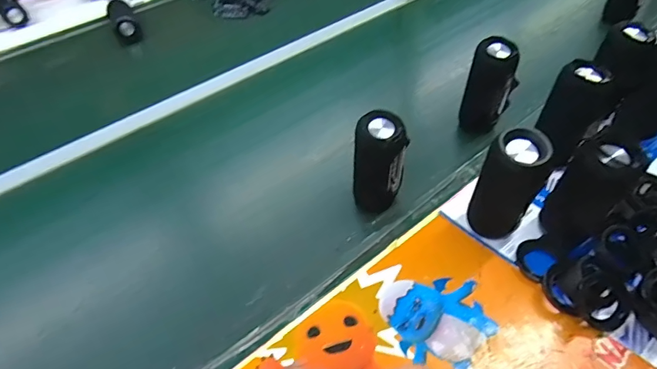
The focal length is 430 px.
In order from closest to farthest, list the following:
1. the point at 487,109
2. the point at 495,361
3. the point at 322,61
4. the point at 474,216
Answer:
1. the point at 495,361
2. the point at 474,216
3. the point at 487,109
4. the point at 322,61

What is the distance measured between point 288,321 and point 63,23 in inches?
47.42

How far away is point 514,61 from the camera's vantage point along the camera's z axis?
24.84 inches

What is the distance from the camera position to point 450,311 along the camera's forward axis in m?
0.501

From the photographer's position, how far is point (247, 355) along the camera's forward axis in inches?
18.93

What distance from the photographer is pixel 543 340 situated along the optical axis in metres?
0.473

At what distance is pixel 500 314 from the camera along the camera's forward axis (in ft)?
1.614

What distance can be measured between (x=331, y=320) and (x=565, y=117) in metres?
0.432

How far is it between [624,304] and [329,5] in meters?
1.315

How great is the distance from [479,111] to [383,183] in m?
0.249

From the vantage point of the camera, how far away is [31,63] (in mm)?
1074

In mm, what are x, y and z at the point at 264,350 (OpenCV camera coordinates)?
(-73, 188, 483)

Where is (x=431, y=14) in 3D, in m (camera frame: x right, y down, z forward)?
(0.292, -0.481, 1.206)

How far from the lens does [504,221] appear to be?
20.45 inches

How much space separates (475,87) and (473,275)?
317 millimetres

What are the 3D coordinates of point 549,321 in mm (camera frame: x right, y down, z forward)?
(252, 156, 486)

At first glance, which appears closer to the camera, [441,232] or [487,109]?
[441,232]

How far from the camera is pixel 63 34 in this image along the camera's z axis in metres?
1.119

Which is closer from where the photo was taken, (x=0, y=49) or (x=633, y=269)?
(x=633, y=269)

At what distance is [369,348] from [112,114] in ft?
3.657

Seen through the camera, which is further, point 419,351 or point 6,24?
point 6,24

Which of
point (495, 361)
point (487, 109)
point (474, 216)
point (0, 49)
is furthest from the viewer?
point (0, 49)

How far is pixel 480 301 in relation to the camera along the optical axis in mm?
506
